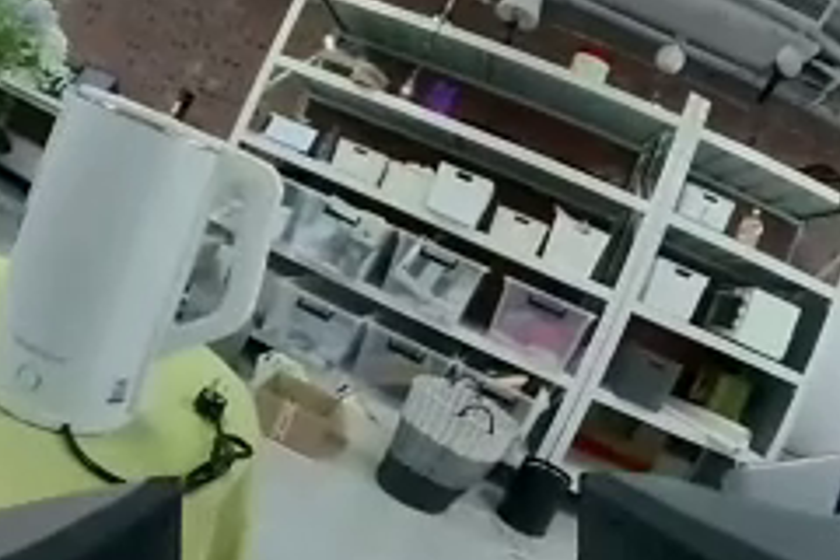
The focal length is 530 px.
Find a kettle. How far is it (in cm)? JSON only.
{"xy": [124, 197], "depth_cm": 34.7}
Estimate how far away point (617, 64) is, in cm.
274.9
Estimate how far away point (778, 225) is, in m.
2.537
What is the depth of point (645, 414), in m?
2.062
